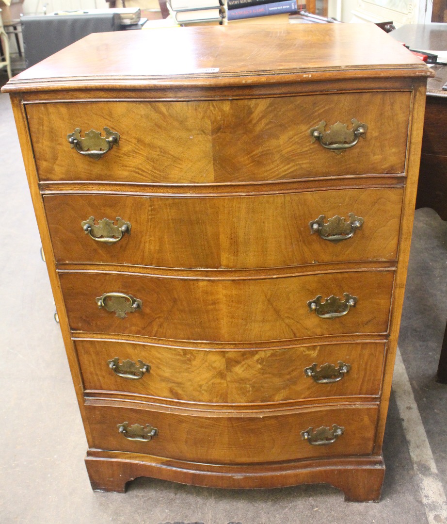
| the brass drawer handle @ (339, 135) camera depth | 1.31 m |
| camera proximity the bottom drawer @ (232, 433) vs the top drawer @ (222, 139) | the top drawer |
